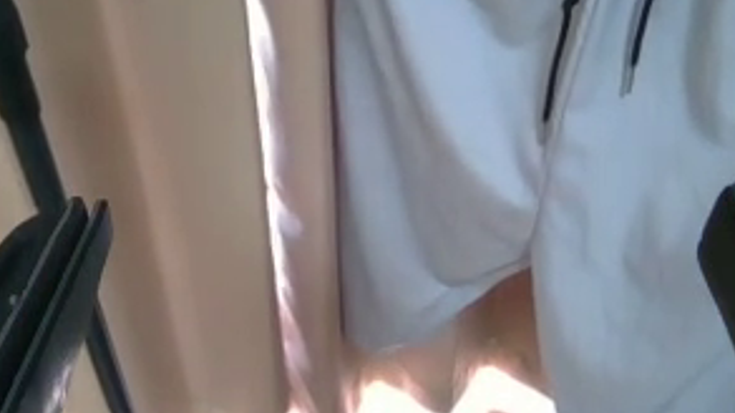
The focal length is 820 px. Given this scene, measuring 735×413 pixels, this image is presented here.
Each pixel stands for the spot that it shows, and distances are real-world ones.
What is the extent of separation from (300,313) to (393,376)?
0.24 m

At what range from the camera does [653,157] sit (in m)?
0.52

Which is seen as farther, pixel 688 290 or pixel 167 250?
pixel 167 250

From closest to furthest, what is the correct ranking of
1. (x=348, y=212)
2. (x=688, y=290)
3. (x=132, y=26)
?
1. (x=688, y=290)
2. (x=132, y=26)
3. (x=348, y=212)

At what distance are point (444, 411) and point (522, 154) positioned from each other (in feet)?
1.96

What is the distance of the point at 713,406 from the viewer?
604mm

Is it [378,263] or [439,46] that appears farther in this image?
[378,263]

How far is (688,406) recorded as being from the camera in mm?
613

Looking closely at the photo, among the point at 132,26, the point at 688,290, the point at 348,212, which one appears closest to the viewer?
the point at 688,290

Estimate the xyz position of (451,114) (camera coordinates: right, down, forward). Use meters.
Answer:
(0.059, -0.067, 0.604)

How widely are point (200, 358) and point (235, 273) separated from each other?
181 mm

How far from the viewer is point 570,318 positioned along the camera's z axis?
60.9 centimetres

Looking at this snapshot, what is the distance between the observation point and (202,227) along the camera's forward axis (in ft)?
2.64

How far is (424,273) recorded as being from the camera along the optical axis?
80.2cm

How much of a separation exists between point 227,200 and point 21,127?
1.080ft

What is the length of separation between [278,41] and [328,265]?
266 mm

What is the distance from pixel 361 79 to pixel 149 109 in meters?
0.19

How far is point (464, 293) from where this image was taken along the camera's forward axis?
804mm

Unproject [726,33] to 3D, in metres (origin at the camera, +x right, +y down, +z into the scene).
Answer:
(0.192, -0.093, 0.451)

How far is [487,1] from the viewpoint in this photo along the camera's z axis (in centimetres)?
55.5

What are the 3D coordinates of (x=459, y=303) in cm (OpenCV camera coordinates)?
(8.9, 9.7, 81.8)

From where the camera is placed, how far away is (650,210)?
53.6 cm

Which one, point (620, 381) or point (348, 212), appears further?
point (348, 212)
